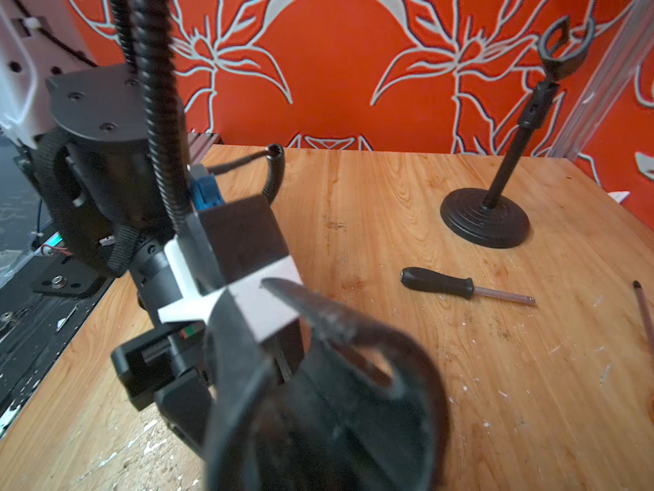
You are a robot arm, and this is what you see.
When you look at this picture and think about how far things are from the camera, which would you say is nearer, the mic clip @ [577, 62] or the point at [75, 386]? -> The point at [75, 386]
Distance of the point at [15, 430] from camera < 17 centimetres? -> No
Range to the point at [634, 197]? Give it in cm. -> 47.3 centimetres
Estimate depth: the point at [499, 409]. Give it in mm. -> 245 millimetres
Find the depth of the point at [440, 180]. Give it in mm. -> 497 millimetres
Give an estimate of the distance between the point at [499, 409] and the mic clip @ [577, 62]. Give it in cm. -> 31.2 centimetres
